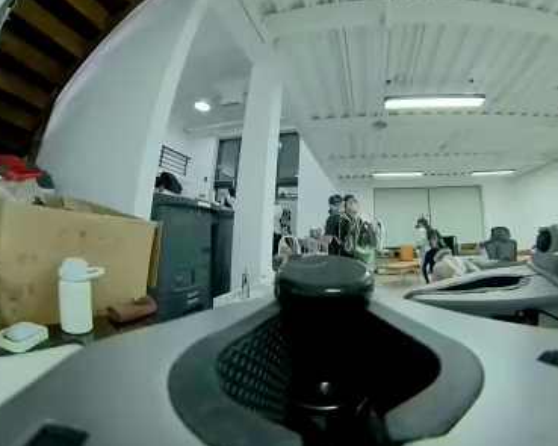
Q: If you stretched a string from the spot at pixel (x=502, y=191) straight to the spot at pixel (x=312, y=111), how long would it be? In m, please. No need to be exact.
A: I get 4.9 metres.
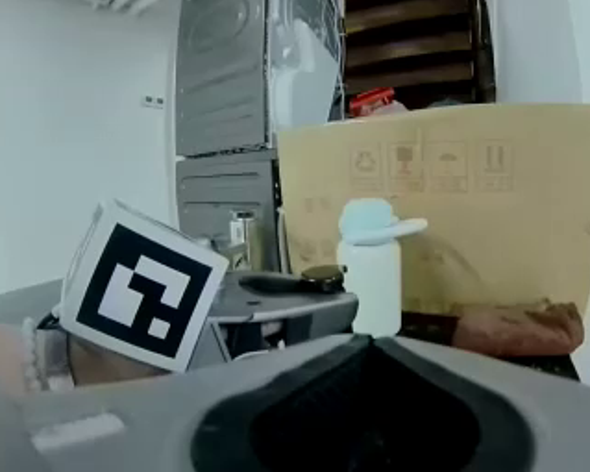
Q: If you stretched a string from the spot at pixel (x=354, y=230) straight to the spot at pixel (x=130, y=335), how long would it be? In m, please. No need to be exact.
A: I get 0.3 metres.
